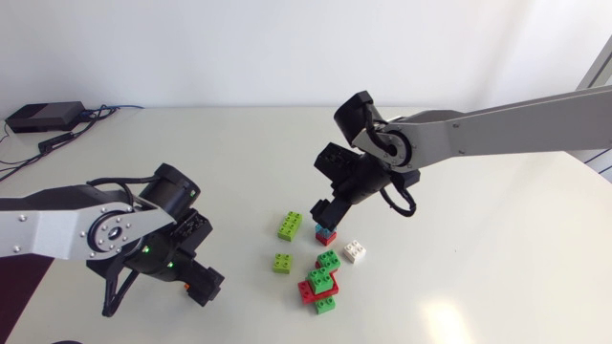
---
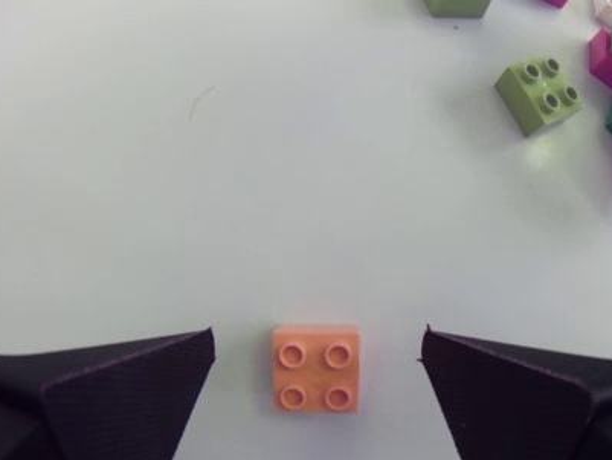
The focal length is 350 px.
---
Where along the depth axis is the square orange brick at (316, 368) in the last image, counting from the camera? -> approx. 11.8 cm
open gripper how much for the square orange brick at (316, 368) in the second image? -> approx. 3.1 cm
